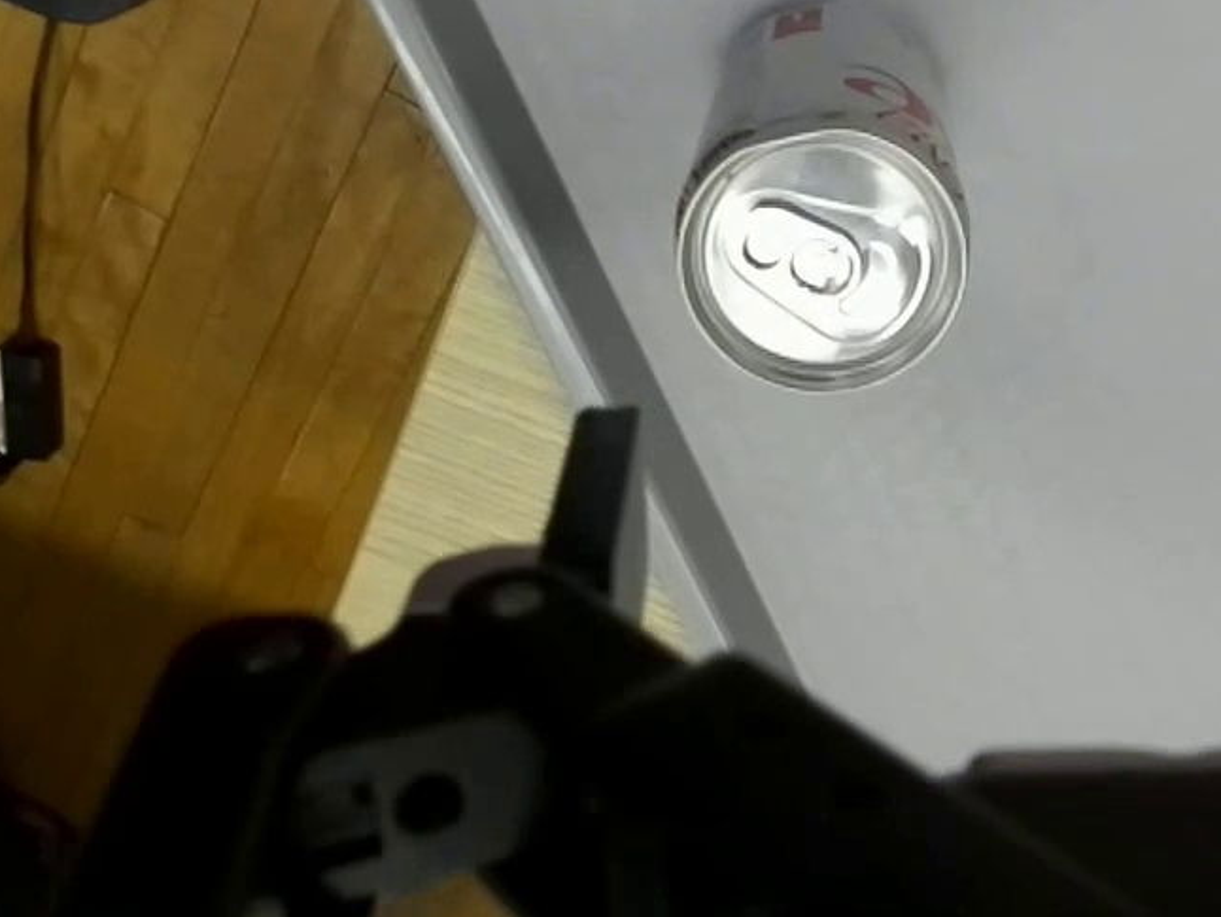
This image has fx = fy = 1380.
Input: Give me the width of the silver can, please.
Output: 5 cm
